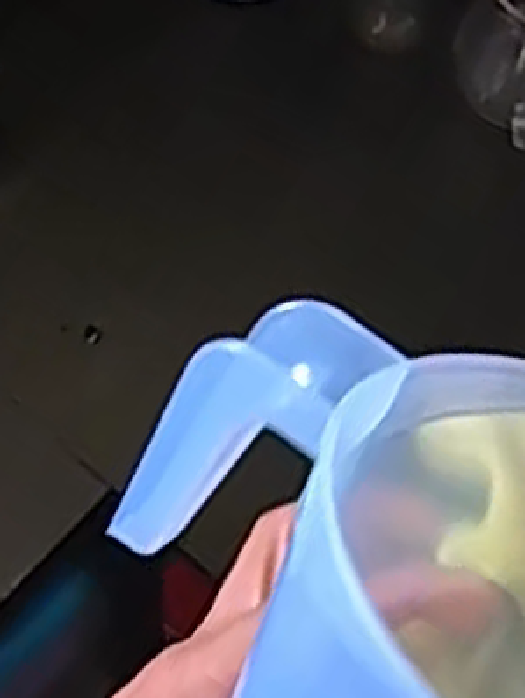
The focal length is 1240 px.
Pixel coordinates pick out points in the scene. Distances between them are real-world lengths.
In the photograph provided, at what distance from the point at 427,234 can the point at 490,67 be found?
4.68 inches

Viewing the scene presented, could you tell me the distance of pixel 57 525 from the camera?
0.669m

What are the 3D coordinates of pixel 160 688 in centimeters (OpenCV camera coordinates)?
(-2.8, 9.1, 35.2)

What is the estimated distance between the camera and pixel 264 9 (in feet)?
2.767

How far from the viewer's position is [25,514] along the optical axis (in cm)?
67.6

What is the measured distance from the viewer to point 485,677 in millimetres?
369

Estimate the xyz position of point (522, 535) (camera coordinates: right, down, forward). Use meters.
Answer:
(0.070, 0.050, 0.347)

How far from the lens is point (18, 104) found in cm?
78.9

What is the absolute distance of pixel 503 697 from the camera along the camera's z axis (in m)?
0.368

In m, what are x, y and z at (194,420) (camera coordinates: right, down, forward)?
(-0.017, 0.017, 0.313)

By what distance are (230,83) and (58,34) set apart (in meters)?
0.125

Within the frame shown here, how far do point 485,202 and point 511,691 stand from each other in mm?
492

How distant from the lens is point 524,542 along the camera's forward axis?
13.67 inches

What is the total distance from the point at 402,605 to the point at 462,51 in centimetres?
52.6

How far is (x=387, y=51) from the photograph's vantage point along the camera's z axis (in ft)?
2.757

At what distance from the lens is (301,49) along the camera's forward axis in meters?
0.836
